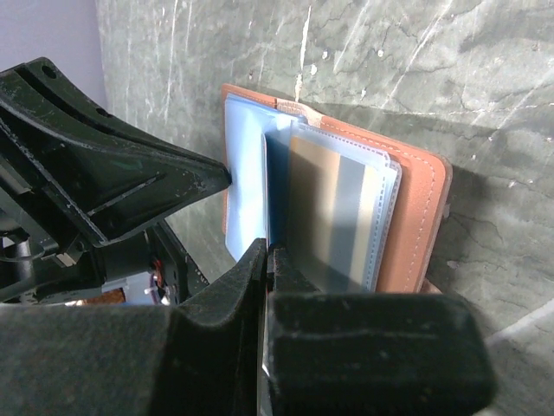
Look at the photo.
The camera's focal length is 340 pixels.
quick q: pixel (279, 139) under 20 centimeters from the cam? Yes
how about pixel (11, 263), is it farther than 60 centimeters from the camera No
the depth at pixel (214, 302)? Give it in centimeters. 8.0 centimeters
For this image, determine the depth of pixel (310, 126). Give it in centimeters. 14.1 centimeters
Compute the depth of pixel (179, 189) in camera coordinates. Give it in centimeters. 20.2 centimeters
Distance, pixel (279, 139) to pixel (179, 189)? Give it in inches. 3.0 inches
